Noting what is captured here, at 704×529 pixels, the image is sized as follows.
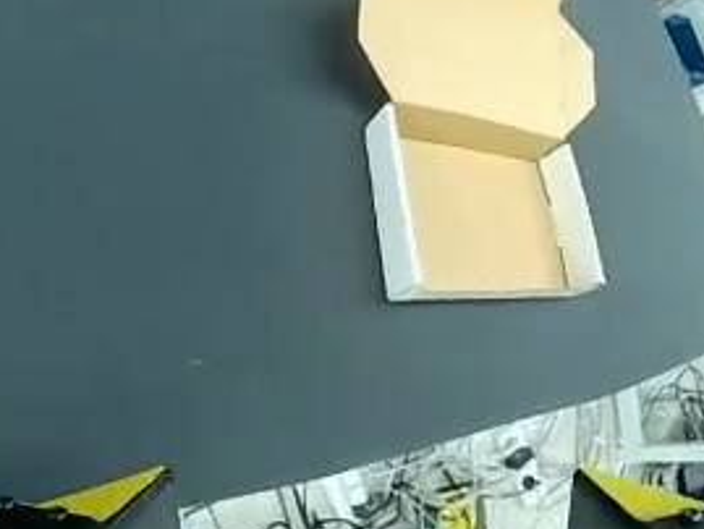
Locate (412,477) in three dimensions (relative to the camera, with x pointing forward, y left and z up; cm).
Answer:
(116.0, -13.2, -47.5)

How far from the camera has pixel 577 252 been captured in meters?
0.47

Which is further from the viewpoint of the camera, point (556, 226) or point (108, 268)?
point (556, 226)

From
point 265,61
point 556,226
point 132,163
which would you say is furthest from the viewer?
point 556,226

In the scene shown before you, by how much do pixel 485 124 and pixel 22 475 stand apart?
430 millimetres

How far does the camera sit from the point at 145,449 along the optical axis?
0.30 m

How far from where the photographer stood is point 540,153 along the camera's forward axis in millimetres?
500

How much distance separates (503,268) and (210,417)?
271 millimetres

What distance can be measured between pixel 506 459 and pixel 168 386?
46.04 inches

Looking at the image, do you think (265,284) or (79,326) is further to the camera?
(265,284)

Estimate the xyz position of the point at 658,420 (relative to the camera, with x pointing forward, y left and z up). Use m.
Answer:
(1.614, -1.038, -0.522)

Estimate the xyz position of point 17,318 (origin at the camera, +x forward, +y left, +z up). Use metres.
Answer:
(0.284, 0.200, -0.030)

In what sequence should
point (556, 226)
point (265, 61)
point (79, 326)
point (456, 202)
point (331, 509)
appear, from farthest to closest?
point (331, 509), point (556, 226), point (456, 202), point (265, 61), point (79, 326)

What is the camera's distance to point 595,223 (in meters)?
0.54

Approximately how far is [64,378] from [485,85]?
386 mm

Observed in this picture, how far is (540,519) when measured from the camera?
1.32 metres

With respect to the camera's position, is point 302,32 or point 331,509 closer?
point 302,32

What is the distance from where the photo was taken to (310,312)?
1.216ft

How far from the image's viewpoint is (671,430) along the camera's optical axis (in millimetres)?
1630

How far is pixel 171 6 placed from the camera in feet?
1.26

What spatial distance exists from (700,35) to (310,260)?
3621 mm

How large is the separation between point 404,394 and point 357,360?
44 mm

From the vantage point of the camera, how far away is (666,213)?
618 mm
